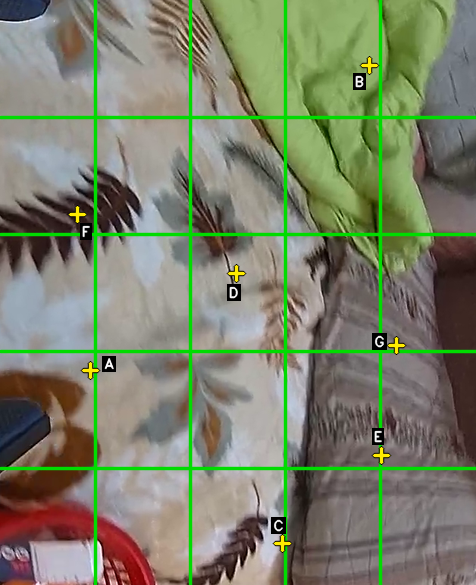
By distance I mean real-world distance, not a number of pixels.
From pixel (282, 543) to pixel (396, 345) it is 363 mm.
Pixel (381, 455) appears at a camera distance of 579 mm.
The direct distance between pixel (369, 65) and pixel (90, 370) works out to 670 mm.
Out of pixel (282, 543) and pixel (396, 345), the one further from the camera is pixel (396, 345).
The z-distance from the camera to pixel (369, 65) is 697 mm.
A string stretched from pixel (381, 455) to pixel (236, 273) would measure 321 mm.
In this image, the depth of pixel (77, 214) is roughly 299 mm.
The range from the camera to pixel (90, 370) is 293 mm.
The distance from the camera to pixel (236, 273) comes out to 503 mm.
